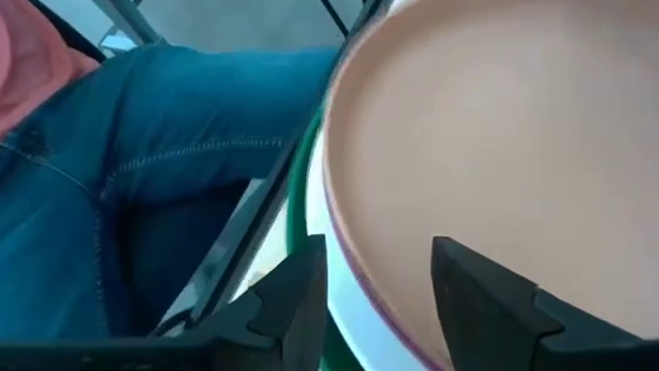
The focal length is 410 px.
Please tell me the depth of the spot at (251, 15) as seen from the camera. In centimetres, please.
about 172.3 centimetres

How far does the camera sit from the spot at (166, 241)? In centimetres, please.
about 64.0 centimetres

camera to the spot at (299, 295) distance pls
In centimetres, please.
about 7.0 centimetres

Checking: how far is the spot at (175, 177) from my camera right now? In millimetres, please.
about 584 millimetres

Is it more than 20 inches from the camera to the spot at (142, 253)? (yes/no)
yes

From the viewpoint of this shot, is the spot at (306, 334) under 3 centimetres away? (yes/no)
no

